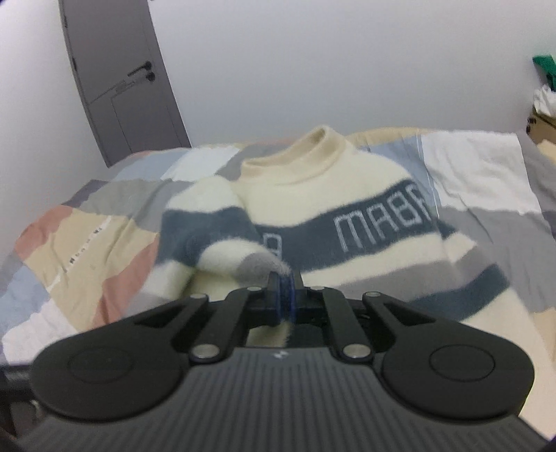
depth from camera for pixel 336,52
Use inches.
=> Around 36.5 inches.
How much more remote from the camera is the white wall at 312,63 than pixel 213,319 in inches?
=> Around 36.0 inches.
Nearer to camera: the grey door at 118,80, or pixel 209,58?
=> Pixel 209,58.
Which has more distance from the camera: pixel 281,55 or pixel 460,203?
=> Pixel 281,55.
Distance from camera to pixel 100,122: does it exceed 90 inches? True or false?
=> False.
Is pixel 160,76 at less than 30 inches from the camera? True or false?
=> False.
